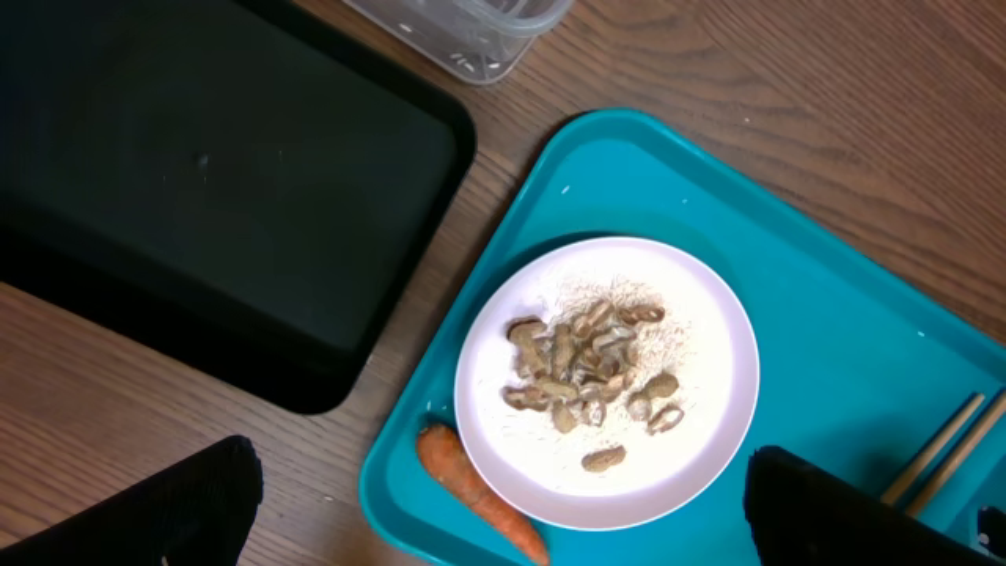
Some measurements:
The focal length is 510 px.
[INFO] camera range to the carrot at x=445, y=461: 29.6 centimeters.
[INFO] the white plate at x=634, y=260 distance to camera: 30.1 centimeters.
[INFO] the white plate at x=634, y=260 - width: 18.4 centimeters.
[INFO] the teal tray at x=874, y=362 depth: 33.9 centimeters.
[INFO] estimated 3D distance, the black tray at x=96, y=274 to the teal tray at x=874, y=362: 48.7 centimeters.
